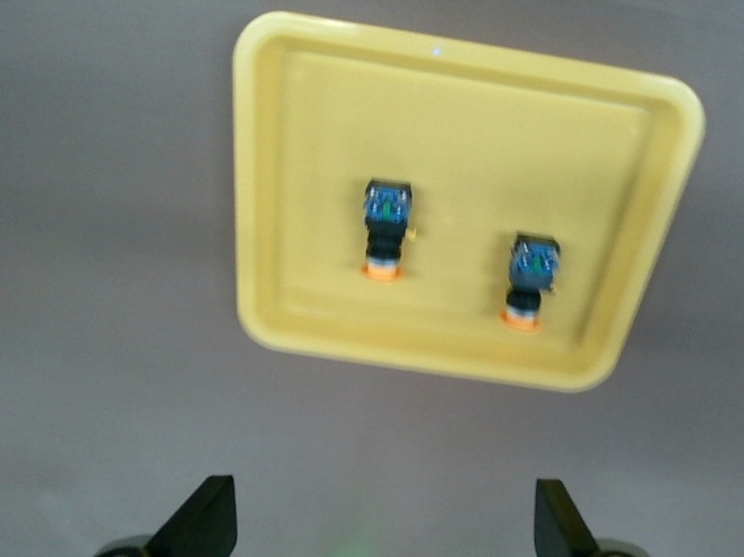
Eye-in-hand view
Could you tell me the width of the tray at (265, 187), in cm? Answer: It measures about 33.4cm.
